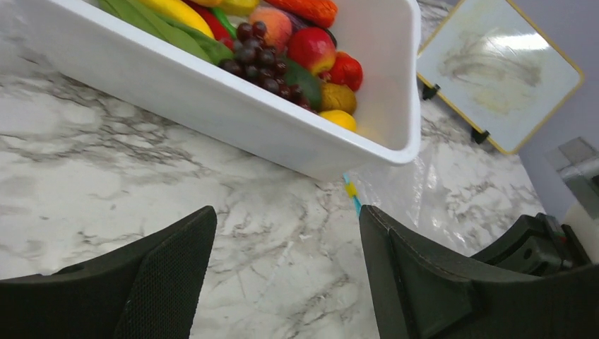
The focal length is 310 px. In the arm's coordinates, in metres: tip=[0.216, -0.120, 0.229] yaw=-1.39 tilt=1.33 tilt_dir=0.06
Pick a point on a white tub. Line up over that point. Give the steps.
White tub: pixel (98, 49)
Where the gripper would land: (204, 266)
Error right in the picture ~ -0.128 m
Error up in the picture ~ 0.163 m
Picture right, in the arm's axes = (cos(yaw), sin(yaw)) = (cos(-1.39), sin(-1.39)) = (0.180, -0.984)
Picture up, in the arm's axes = (-sin(yaw), cos(yaw)) = (0.984, 0.180)
Move = error right * picture right + error up * picture up = -0.128 * (0.180, -0.984) + 0.163 * (0.984, 0.180) = (0.137, 0.155) m
Goal = tip + move = (0.216, -0.120) + (0.137, 0.155) = (0.353, 0.035) m
Distance to move = sqrt(0.137**2 + 0.155**2) = 0.207 m
Already lined up (within 0.02 m)? 0.207 >= 0.02, so no
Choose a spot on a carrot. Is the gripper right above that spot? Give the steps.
Carrot: pixel (321, 17)
Where the gripper would land: (204, 266)
Error right in the picture ~ 0.115 m
Error up in the picture ~ 0.363 m
Picture right, in the arm's axes = (cos(yaw), sin(yaw)) = (cos(-1.39), sin(-1.39)) = (0.180, -0.984)
Picture up, in the arm's axes = (-sin(yaw), cos(yaw)) = (0.984, 0.180)
Move = error right * picture right + error up * picture up = 0.115 * (0.180, -0.984) + 0.363 * (0.984, 0.180) = (0.378, -0.048) m
Goal = tip + move = (0.216, -0.120) + (0.378, -0.048) = (0.594, -0.168) m
Distance to move = sqrt(0.378**2 + (-0.048)**2) = 0.381 m
Lined up (within 0.02 m)? 0.381 >= 0.02, so no
